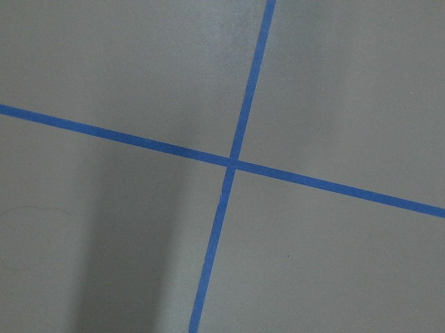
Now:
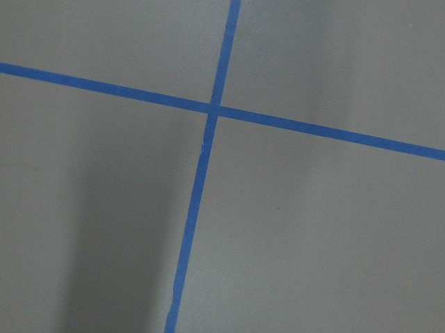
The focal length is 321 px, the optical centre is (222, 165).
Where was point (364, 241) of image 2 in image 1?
[366, 288]
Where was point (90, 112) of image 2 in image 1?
[119, 161]
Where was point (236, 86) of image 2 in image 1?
[253, 143]
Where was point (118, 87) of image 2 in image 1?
[146, 140]
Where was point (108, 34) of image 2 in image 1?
[139, 92]
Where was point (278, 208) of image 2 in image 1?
[288, 256]
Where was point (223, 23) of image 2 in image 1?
[243, 86]
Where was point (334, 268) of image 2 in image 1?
[338, 313]
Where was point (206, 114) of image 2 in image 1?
[225, 167]
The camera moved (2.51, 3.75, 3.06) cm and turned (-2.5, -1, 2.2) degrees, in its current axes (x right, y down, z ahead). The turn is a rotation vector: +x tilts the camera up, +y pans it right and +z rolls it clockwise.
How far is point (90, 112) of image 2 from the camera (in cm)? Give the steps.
In image 1: (119, 161)
Lens distortion: small
Without the rotation = (119, 161) rotated by (2.5, 1, -2.2) degrees = (125, 151)
Disparity in y = 151 - 112 = 39 px
Pixels from centre = 151 - 165 = -14 px
Depth = (focal length * move down - pixels from centre * move ahead) / disparity = (321 * 3.75 - (-14) * 3.06) / 39 = (1203.75 - (-42.84)) / 39 = 1246.59 / 39 = 32.0 cm
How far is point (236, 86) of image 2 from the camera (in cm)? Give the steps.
In image 1: (253, 143)
Lens distortion: small
Without the rotation = (253, 143) rotated by (2.5, 1, -2.2) degrees = (258, 128)
Disparity in y = 128 - 86 = 42 px
Pixels from centre = 128 - 165 = -37 px
Depth = (focal length * move down - pixels from centre * move ahead) / disparity = (321 * 3.75 - (-37) * 3.06) / 42 = (1203.75 - (-113.22)) / 42 = 1316.97 / 42 = 31.4 cm
